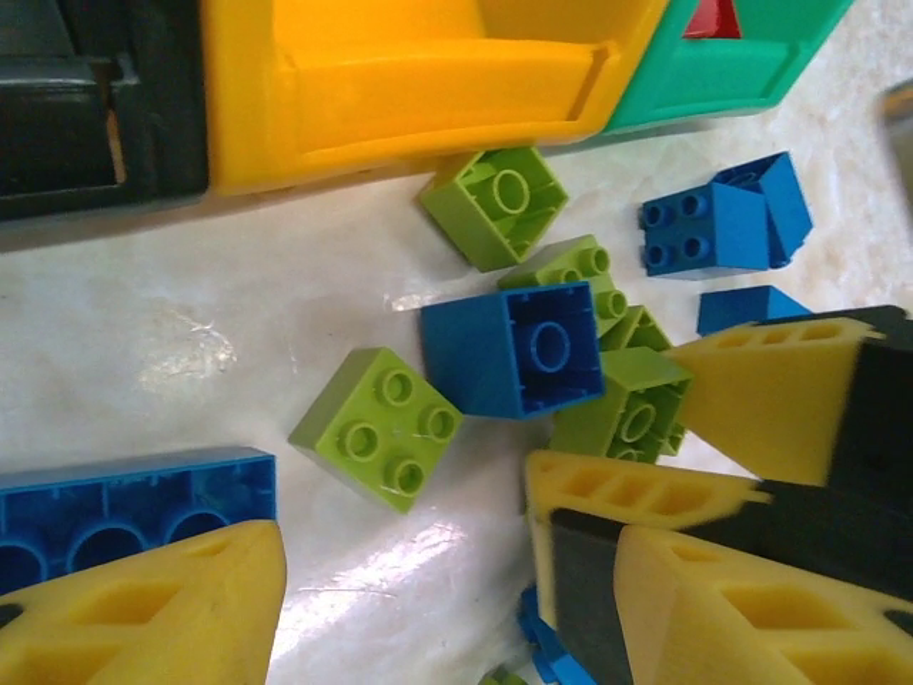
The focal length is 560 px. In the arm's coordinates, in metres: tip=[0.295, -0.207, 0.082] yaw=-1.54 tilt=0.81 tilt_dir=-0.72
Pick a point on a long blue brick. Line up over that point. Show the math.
Long blue brick: at (129, 500)
Going straight down, the gripper lands at: (302, 497)
Offset right in the image: about -0.042 m
Offset up in the image: about 0.005 m
Image right, in the arm's axes = (cos(yaw), sin(yaw)) = (cos(-1.54), sin(-1.54)) = (0.031, -1.000)
Image up, in the arm's axes = (-sin(yaw), cos(yaw)) = (1.000, 0.031)
Move = offset right * image right + offset up * image up = -0.042 * (0.031, -1.000) + 0.005 * (1.000, 0.031) = (0.004, 0.042) m
Goal = tip + move = (0.295, -0.207) + (0.004, 0.042) = (0.299, -0.165) m
Length of the move = sqrt(0.004^2 + 0.042^2) = 0.042 m
Lined up before the move (within 0.02 m)? 0.042 >= 0.02, so no
